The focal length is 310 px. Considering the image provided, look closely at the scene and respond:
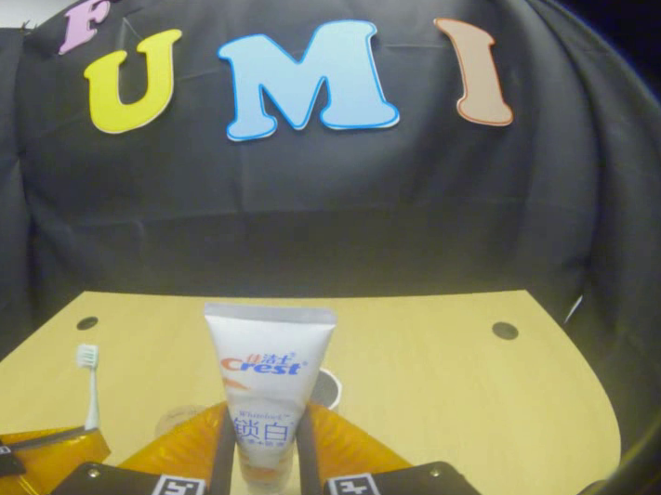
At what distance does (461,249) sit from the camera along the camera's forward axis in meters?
0.609

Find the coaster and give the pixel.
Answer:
(178, 417)

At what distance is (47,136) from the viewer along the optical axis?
0.522 metres

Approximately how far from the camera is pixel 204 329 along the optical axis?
1.568 ft

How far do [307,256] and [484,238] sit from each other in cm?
39.8

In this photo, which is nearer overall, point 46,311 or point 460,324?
point 460,324

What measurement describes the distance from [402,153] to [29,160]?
1086 mm

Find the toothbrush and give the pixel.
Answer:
[88, 358]

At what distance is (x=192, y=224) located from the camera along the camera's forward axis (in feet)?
2.068

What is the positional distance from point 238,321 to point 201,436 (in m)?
0.061

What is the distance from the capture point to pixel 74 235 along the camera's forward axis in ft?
2.113

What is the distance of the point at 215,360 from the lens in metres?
0.401

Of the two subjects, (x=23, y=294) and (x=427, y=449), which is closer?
(x=427, y=449)

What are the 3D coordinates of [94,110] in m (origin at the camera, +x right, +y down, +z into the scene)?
(-0.574, -0.437, 0.514)

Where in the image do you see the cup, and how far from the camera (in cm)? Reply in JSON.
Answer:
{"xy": [327, 386], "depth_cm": 27.4}

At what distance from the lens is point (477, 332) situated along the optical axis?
455 mm

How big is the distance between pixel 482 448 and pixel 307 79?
73.4 cm

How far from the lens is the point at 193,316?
1.693 ft

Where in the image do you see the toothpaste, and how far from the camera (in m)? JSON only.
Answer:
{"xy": [269, 384], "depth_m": 0.096}

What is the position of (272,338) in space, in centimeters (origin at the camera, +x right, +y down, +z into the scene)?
(-1.8, 3.4, 9.2)

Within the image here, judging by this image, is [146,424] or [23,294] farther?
[23,294]
